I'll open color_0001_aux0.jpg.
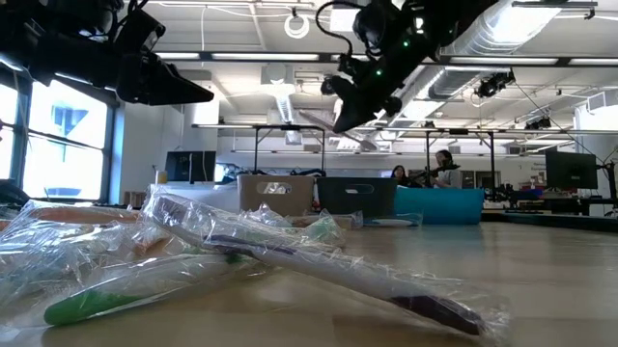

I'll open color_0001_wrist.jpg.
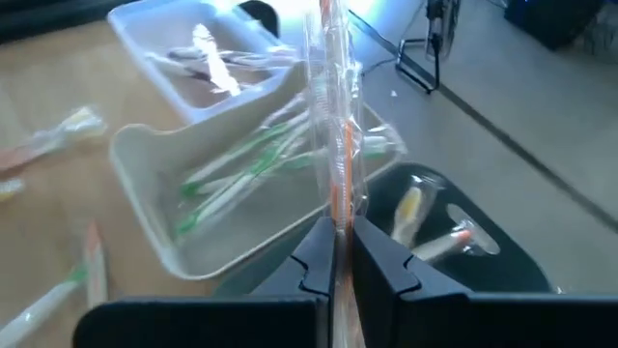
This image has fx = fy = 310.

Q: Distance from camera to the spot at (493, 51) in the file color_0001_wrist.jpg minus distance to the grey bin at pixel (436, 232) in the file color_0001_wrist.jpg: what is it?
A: 176.3 centimeters
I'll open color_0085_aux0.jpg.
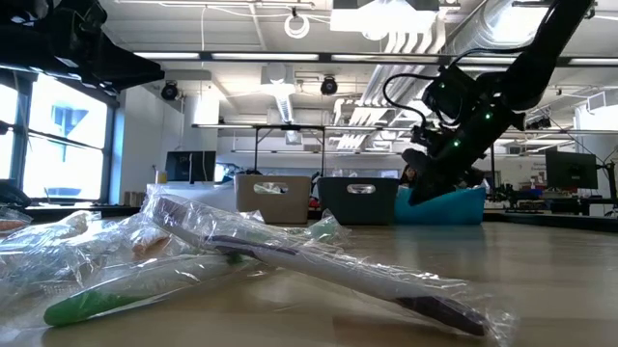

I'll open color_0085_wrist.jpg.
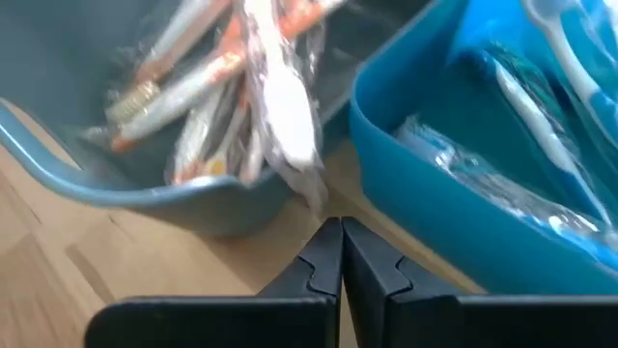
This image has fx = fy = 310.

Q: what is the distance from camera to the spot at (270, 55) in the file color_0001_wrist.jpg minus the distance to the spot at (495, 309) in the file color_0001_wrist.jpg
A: 28.7 centimeters
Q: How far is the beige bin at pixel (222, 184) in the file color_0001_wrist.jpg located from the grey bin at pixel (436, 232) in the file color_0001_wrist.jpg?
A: 18.1 centimeters
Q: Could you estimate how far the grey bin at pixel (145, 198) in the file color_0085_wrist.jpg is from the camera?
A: 7.1 centimeters
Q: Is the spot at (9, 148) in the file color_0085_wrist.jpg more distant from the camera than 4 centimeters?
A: Yes
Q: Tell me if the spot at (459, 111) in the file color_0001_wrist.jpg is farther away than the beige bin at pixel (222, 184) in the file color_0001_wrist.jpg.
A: Yes
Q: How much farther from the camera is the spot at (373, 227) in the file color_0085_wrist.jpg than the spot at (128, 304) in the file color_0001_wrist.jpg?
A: 11.3 centimeters
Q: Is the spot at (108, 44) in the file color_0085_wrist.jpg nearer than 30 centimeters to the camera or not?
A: Yes
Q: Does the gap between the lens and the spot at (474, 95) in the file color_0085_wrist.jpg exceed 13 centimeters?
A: Yes
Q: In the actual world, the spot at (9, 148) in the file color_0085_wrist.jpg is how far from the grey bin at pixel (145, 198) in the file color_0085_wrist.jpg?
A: 4.4 centimeters
